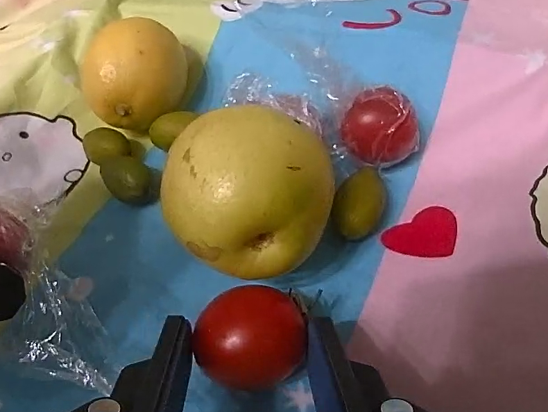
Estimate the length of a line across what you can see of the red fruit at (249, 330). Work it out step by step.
Real size: about 3.0 cm
Opposite edges: (249, 285), (249, 390)
Size in the image = 390 - 285 = 105 px
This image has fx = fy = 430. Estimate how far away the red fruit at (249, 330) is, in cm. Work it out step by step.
Depth = focal length * real size / size in the image = 430 * 3.0 / 105 = 12.3 cm
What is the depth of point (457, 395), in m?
0.105
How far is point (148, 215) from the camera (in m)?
0.178
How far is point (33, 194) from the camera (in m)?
0.197
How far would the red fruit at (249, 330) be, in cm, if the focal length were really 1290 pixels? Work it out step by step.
Depth = focal length * real size / size in the image = 1290 * 3.0 / 105 = 36.9 cm
